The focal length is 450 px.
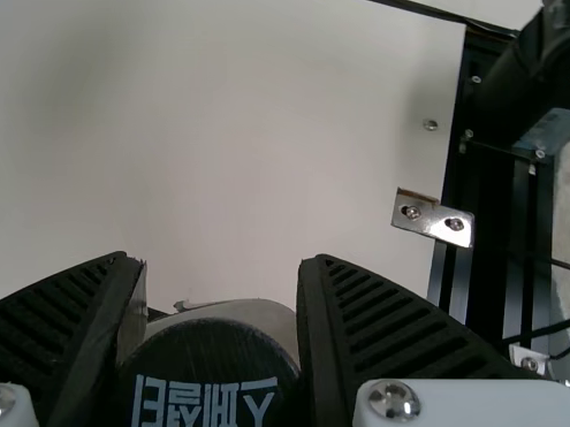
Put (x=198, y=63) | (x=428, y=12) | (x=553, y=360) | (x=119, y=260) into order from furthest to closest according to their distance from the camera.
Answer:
(x=428, y=12) > (x=198, y=63) > (x=553, y=360) > (x=119, y=260)

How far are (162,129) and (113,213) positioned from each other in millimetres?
89

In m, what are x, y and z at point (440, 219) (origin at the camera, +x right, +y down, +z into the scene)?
(0.134, 0.005, 0.398)

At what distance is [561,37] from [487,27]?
0.181m

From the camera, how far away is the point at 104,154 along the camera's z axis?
1.237ft

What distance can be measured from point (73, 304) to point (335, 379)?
0.059m

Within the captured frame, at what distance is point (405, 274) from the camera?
37.3 centimetres

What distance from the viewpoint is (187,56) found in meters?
0.431

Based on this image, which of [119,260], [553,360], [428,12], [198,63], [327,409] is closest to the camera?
[327,409]

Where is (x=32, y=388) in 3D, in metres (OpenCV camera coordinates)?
(-0.043, 0.030, 0.072)

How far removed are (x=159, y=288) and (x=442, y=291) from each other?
0.228 meters

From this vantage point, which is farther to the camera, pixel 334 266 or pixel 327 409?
pixel 334 266

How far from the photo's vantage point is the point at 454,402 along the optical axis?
69 millimetres

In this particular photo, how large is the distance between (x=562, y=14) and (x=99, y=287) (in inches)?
14.96

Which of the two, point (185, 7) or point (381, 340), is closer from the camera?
point (381, 340)

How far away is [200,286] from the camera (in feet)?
1.129

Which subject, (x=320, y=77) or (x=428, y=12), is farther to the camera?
(x=428, y=12)

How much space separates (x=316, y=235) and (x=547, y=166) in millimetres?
235

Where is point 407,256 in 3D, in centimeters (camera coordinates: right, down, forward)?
(10.0, 3.5, 37.9)

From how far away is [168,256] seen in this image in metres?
0.350

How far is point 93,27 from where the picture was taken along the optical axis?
43.0 centimetres

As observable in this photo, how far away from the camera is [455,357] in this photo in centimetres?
8.2

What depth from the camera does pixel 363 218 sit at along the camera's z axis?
0.388 metres
